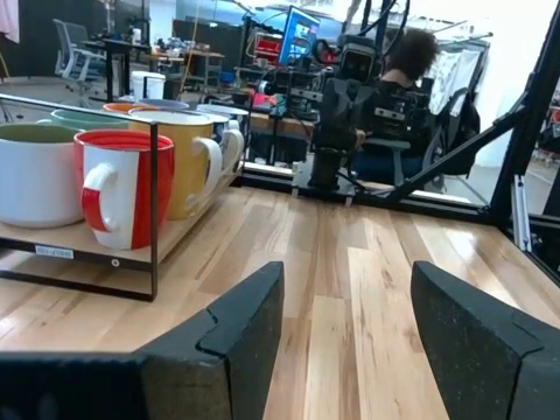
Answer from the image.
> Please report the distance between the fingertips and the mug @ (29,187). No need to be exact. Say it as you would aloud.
fifteen inches
